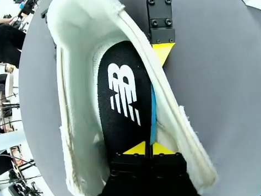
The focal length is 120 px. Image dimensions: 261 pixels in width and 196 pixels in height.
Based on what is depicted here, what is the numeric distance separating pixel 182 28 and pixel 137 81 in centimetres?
10.2

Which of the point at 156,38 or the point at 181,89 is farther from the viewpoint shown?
the point at 181,89

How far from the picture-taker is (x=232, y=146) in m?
0.110

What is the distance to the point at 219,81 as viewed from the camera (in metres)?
0.116

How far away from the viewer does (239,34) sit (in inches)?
3.95

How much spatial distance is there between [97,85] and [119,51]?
44 mm

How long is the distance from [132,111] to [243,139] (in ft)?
0.576

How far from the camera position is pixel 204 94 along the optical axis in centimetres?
12.3

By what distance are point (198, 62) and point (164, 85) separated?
0.292 feet

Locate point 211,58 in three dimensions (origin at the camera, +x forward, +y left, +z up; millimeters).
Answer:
(118, -104, 54)

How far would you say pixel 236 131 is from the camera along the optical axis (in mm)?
109

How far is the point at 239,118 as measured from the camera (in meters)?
0.107

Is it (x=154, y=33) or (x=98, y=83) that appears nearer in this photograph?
(x=154, y=33)

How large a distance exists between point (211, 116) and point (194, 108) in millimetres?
27

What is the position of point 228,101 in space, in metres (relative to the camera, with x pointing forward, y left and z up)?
(0.113, -0.128, -0.004)

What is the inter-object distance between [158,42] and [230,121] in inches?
5.56

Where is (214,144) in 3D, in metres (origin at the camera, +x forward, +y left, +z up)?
(0.119, -0.113, -0.065)

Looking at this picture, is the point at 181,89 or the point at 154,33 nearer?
the point at 154,33

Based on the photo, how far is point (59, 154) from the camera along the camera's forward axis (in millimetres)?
193

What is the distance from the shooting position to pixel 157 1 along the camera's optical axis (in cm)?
7.0

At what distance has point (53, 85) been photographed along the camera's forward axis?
0.622 feet
